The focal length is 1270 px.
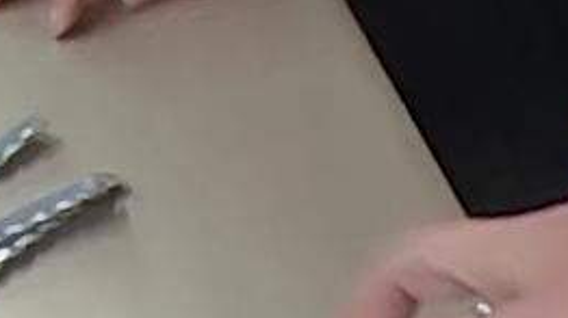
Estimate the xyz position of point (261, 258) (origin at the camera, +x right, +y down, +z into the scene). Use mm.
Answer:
(-8, 34, 434)

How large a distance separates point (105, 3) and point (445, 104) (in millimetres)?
214

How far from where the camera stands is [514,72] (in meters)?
0.66

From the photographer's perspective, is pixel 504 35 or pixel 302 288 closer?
pixel 302 288

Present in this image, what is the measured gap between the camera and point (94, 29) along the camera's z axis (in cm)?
50.3

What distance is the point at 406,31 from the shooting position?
2.017ft

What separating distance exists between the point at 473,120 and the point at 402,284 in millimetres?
368

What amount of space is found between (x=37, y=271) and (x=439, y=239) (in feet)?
0.54

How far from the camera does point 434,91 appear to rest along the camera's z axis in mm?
647

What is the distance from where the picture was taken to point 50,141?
17.83 inches

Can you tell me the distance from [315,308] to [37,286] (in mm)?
92

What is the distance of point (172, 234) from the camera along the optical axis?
43.5 cm

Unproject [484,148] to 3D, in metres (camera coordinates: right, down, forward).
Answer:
(0.104, -0.005, 0.679)

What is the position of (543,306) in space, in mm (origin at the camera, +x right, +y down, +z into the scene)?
(55, 32, 278)

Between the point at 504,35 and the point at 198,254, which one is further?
the point at 504,35

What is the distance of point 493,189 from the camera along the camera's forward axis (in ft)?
2.28

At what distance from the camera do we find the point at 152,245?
1.415ft

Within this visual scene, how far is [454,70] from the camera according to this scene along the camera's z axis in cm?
64.2

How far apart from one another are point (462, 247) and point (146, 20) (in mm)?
240

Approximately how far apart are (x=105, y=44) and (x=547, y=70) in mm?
260
